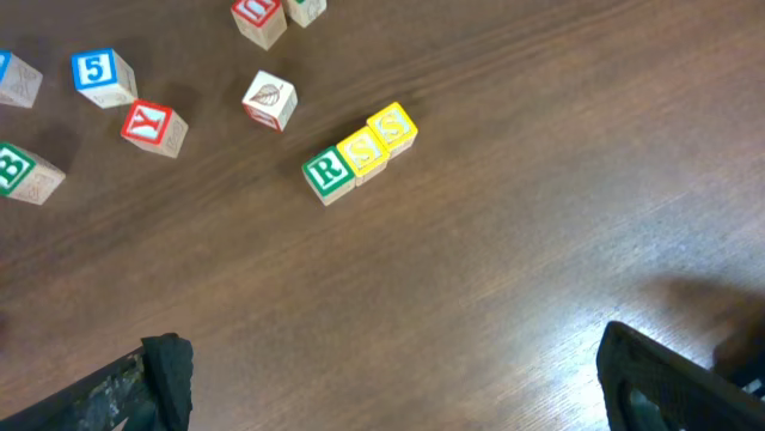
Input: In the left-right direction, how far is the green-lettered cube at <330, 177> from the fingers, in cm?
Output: 3.9 centimetres left.
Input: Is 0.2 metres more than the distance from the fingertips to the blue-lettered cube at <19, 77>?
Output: No.
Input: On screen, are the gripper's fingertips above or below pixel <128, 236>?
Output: Below.
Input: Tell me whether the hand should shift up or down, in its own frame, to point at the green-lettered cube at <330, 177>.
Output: Down.
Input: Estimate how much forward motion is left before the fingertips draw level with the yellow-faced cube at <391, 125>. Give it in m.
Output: 0.232 metres.
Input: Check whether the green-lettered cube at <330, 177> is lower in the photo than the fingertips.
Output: No.
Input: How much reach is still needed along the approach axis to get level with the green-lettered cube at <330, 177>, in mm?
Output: 204 millimetres.
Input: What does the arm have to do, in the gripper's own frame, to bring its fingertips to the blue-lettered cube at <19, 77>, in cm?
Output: 28.0 centimetres left / 3.8 centimetres up / 24.2 centimetres forward.
